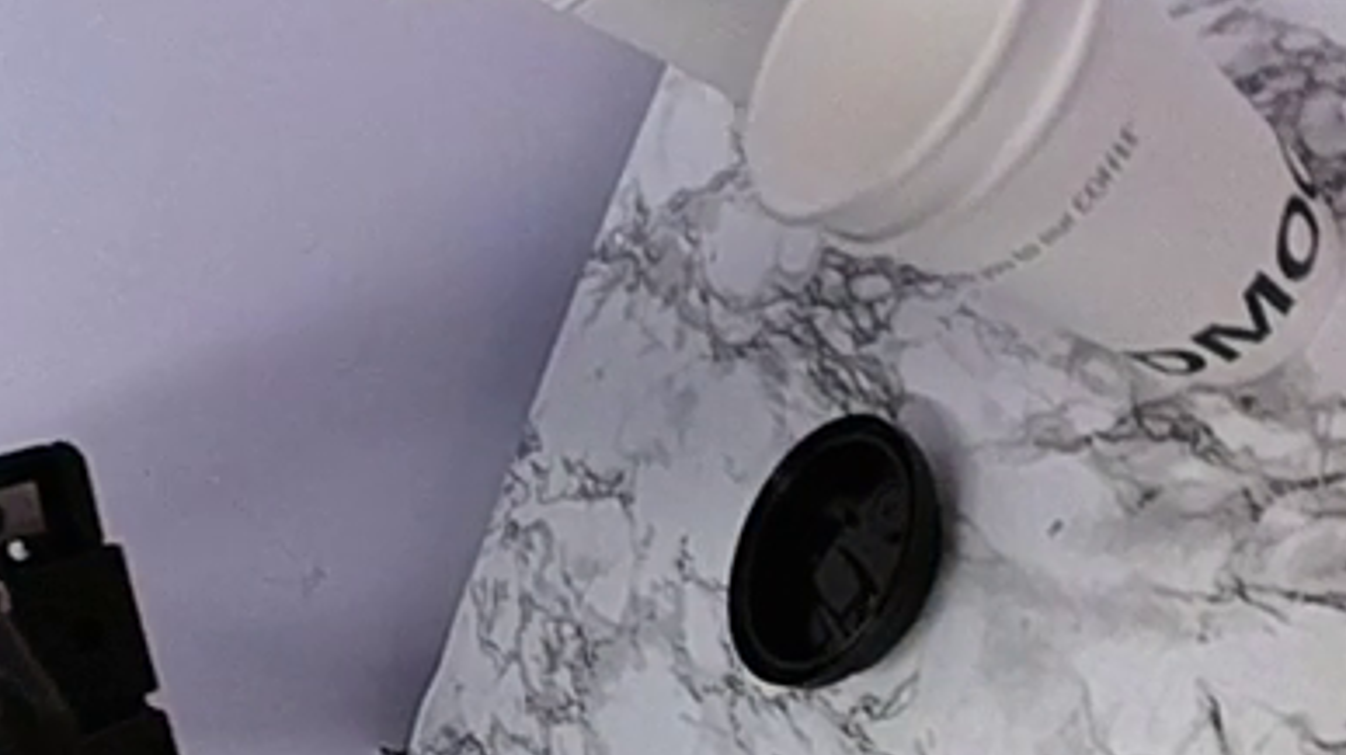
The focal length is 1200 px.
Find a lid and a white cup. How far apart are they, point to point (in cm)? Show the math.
Lid: at (839, 551), depth ≈ 39.8 cm
White cup: at (986, 113), depth ≈ 19.7 cm
Offset in the image plane ≈ 7.7 cm
Depth offset = 39.8 - 19.7 = 20.1 cm
Distance = sqrt(offset in the image plane^2 + depth offset^2) = sqrt(7.7^2 + 20.1^2) = 21.5 cm
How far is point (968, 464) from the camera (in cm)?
36.2
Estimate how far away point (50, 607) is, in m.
0.177
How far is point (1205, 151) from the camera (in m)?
0.225
